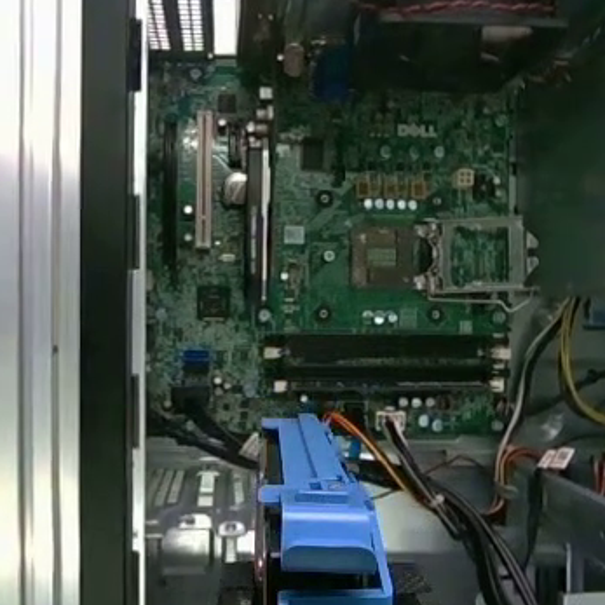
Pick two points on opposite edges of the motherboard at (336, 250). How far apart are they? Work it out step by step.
Real span ≈ 19.9 cm
Edge pixels: (333, 407), (339, 102)
Apparent span = √((339 - 333)² + (407 - 102)²) = 305 px
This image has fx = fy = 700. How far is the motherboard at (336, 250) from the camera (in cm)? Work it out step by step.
Distance = focal length · real span / apparent span = 700 · 19.9 / 305 = 45.7 cm
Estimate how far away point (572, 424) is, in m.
0.466
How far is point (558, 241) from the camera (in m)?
0.407
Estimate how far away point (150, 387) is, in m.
0.444
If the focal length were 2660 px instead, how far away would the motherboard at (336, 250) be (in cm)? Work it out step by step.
Distance = focal length · real span / apparent span = 2660 · 19.9 / 305 = 173.6 cm
